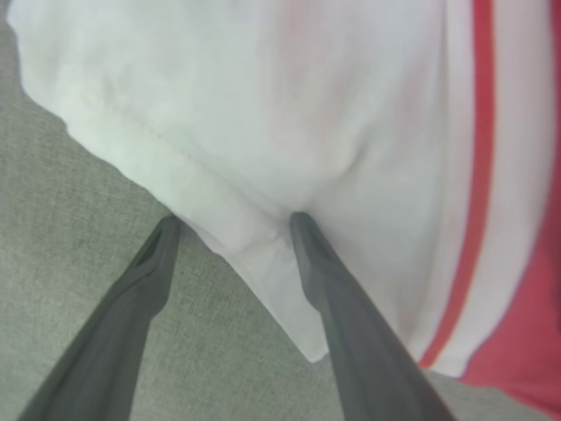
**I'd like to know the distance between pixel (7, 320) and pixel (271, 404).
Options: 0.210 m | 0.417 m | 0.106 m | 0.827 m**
0.106 m

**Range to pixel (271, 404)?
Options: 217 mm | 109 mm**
109 mm

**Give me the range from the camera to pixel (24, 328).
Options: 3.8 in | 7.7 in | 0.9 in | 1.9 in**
3.8 in

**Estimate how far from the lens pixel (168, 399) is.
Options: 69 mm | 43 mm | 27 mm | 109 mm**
109 mm

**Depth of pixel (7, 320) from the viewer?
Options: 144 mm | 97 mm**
97 mm

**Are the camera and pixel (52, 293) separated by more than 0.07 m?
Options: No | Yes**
Yes

